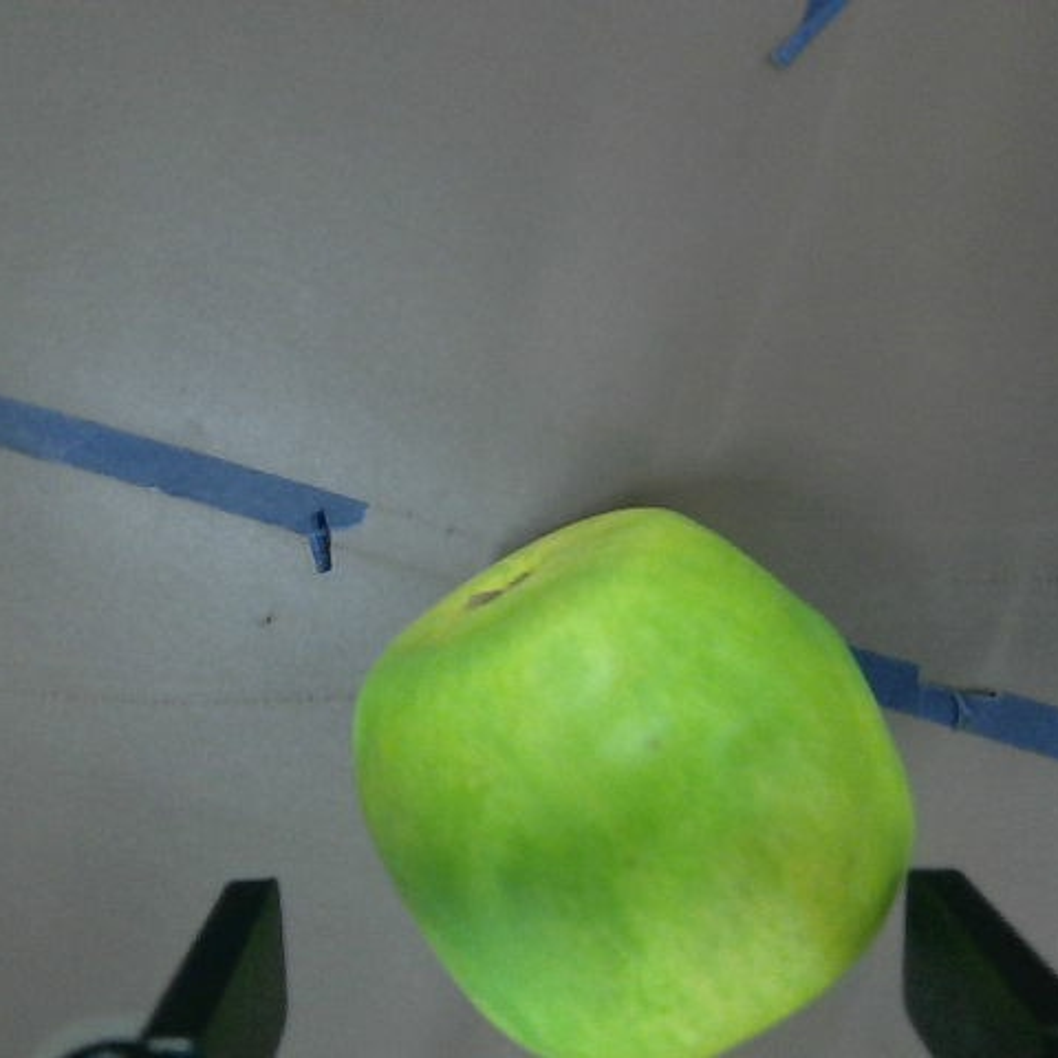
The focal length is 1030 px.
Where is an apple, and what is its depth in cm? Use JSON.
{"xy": [635, 803], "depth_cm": 12.8}
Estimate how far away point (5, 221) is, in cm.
19.4
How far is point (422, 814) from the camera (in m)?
0.136
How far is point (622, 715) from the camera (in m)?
0.129
